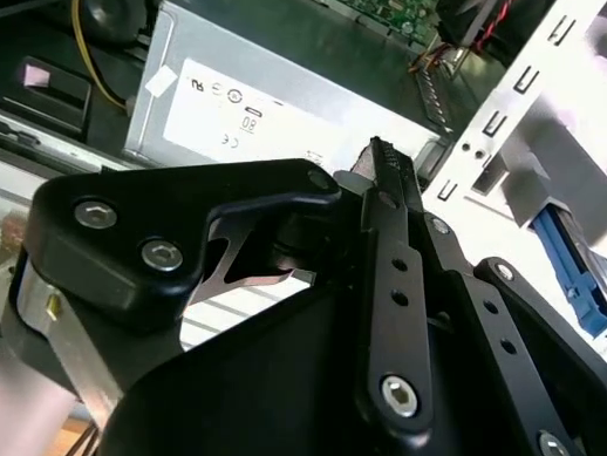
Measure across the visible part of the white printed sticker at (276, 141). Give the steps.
Real size ~ 8.0 cm
Edge pixels: (174, 97), (333, 166)
Apparent size = sqrt((333 - 174)**2 + (166 - 97)**2) = 173 px
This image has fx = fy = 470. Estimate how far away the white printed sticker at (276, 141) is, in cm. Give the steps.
Distance = focal length * real size / apparent size = 470 * 8.0 / 173 = 21.7 cm
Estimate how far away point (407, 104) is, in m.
0.230
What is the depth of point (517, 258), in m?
0.451
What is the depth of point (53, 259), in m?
0.074
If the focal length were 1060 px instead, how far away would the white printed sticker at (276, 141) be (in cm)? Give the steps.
Distance = focal length * real size / apparent size = 1060 * 8.0 / 173 = 49.0 cm
